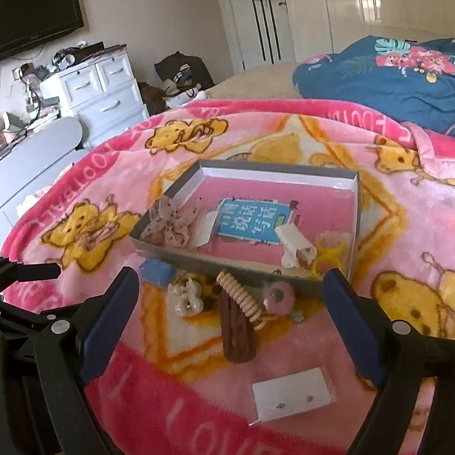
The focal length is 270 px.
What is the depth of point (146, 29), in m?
1.955
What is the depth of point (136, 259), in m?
0.389
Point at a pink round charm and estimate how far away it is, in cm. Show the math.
Pixel: (277, 295)
Opposite edges: (261, 298), (295, 298)
Size in pixels = 295 − 261 = 34 px
Actual size ≈ 3.5 cm
Distance from the camera = focal length × actual size / size in pixels = 270 × 3.5 / 34 = 27.8 cm
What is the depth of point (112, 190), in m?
0.565
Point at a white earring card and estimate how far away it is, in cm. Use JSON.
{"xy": [292, 394], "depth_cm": 18.8}
